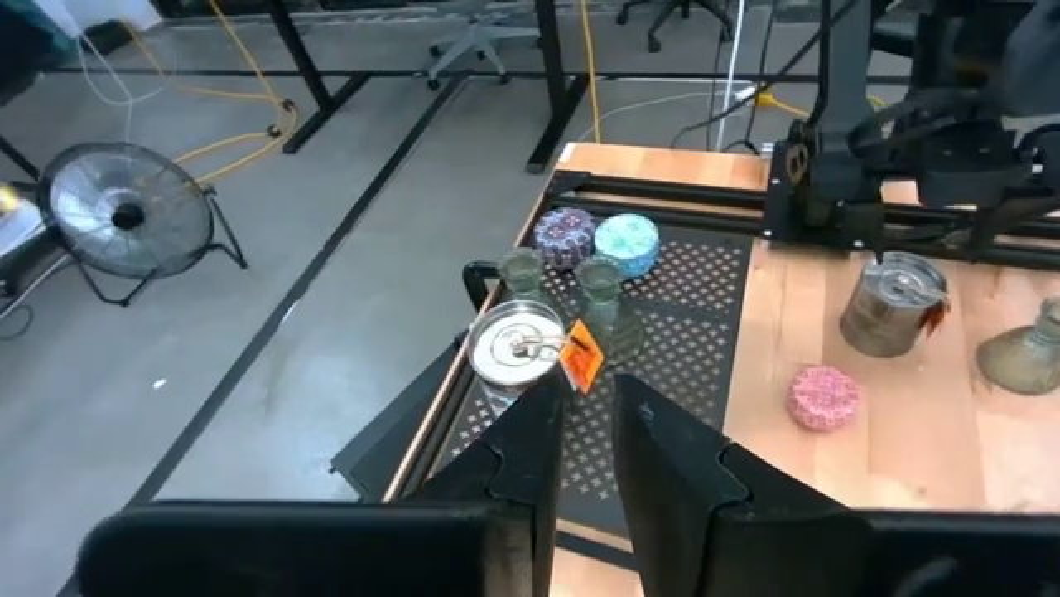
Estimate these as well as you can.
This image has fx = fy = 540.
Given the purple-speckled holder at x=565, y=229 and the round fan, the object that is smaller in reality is the purple-speckled holder.
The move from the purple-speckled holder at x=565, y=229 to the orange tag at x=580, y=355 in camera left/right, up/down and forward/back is 0 cm to the right, 11 cm down and 14 cm back.
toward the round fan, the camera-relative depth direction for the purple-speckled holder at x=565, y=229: farther
